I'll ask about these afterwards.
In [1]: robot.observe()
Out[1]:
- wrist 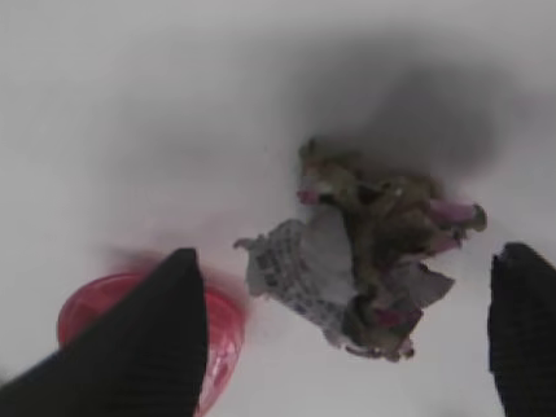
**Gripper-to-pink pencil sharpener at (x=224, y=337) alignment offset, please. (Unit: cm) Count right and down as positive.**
[-2.9, +3.6]

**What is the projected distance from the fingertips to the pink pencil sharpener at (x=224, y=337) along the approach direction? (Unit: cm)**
2.1

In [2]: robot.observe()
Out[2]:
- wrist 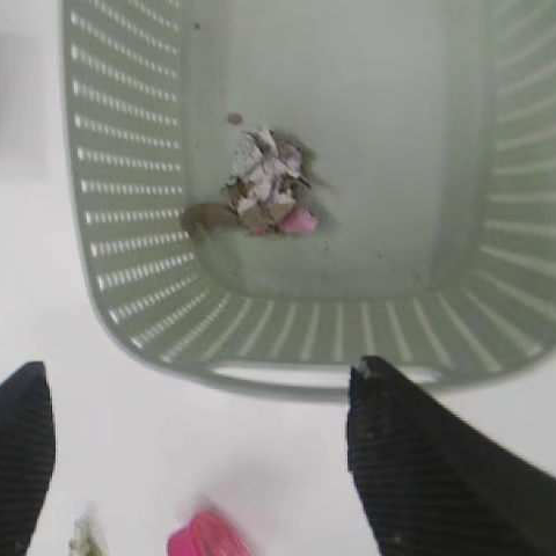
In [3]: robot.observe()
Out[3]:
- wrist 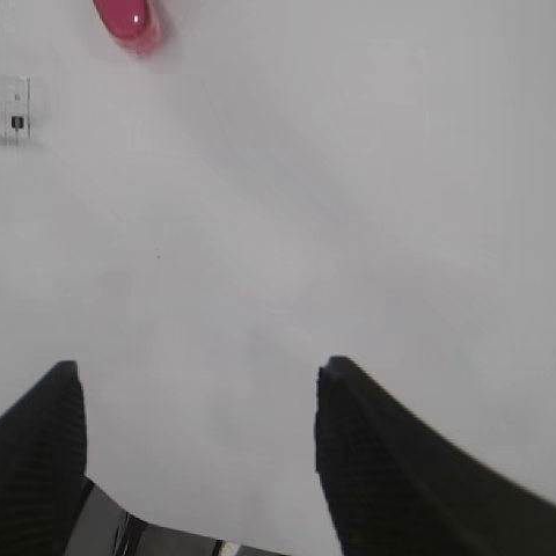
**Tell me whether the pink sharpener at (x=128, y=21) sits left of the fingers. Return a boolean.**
true

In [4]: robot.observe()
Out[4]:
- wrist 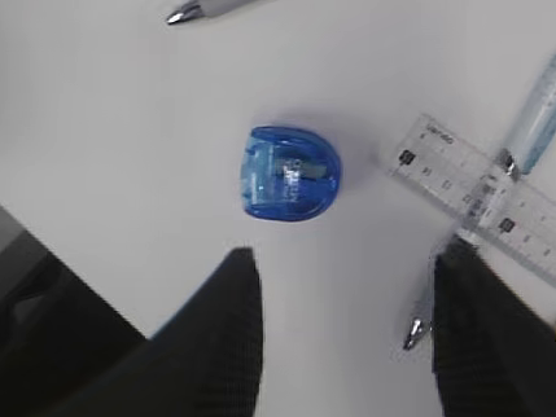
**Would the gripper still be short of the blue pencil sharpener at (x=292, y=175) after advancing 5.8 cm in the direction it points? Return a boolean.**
true

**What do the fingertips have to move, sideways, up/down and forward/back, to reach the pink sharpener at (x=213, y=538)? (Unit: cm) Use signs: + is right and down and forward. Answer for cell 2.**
[+0.8, +14.9, +8.2]

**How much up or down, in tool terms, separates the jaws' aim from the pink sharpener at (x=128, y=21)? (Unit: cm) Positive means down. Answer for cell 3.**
-6.5

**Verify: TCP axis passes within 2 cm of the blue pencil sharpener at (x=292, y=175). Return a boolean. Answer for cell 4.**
false

